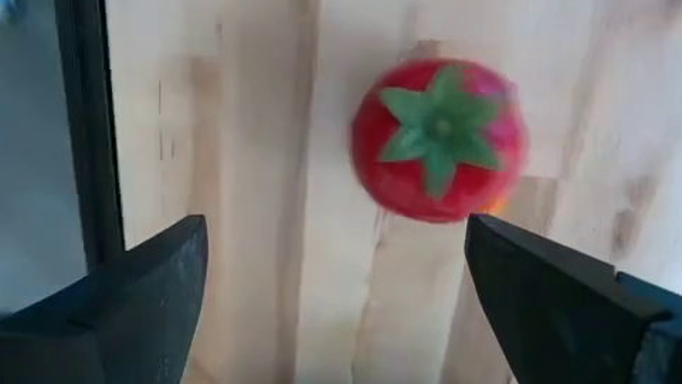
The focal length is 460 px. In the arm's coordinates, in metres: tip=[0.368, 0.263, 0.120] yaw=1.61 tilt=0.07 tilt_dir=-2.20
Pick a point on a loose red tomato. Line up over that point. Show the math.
Loose red tomato: pixel (440, 142)
Spot straight below the gripper: (337, 118)
Offset right in the image ≈ 0.034 m
Offset up in the image ≈ 0.008 m (measured in the arm's xy plane; from this camera angle, the point appears below the landing spot)
Image right, in the arm's axes = (cos(yaw), sin(yaw)) = (cos(1.61), sin(1.61)) = (-0.039, 0.999)
Image up, in the arm's axes = (-sin(yaw), cos(yaw)) = (-0.999, -0.039)
Move = offset right * image right + offset up * image up = 0.034 * (-0.039, 0.999) + 0.008 * (-0.999, -0.039) = (-0.009, 0.034) m
Goal = tip + move = (0.368, 0.263) + (-0.009, 0.034) = (0.359, 0.297) m
Length of the move = sqrt((-0.009)^2 + 0.034^2) = 0.035 m
Already lined up (within 0.02 m)? 0.035 >= 0.02, so no
